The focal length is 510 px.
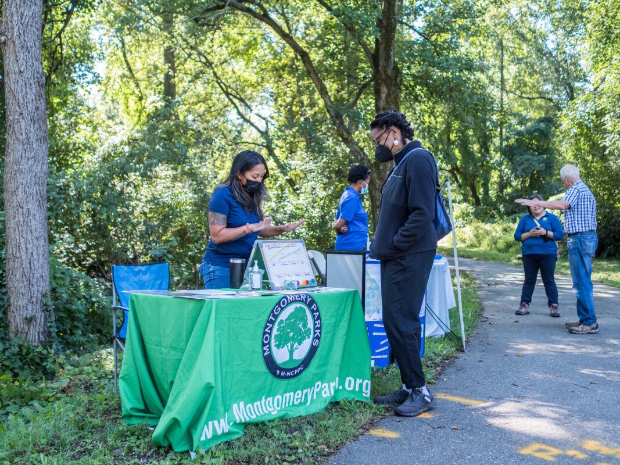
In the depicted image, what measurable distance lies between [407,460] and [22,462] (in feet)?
7.84

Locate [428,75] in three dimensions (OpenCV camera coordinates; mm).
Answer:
(3291, -4348, 14281)

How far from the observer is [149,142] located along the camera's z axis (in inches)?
413

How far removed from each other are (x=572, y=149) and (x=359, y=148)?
12.3 metres

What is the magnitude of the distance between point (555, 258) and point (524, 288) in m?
0.70

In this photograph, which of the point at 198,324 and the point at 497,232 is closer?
the point at 198,324

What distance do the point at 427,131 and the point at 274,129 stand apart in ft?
16.2

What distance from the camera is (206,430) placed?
3.17 m

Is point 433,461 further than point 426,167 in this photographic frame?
No

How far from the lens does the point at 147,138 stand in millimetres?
10562

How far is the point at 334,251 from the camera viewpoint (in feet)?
16.6

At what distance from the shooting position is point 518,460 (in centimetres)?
313

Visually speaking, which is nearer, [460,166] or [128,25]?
[128,25]

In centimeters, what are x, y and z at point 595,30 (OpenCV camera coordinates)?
(1091, -770, 1962)

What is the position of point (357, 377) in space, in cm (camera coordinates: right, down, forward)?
(39, 118, 420)

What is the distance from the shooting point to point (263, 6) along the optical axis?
14.4 m

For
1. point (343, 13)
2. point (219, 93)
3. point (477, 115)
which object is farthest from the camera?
point (219, 93)

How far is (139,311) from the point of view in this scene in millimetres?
3801

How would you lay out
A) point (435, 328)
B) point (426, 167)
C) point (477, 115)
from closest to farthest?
1. point (426, 167)
2. point (435, 328)
3. point (477, 115)

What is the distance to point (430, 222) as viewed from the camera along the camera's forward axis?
3.77m

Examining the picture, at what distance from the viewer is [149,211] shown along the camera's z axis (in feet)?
33.6

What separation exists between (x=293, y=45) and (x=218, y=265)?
10.3 metres

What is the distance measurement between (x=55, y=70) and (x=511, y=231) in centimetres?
2263
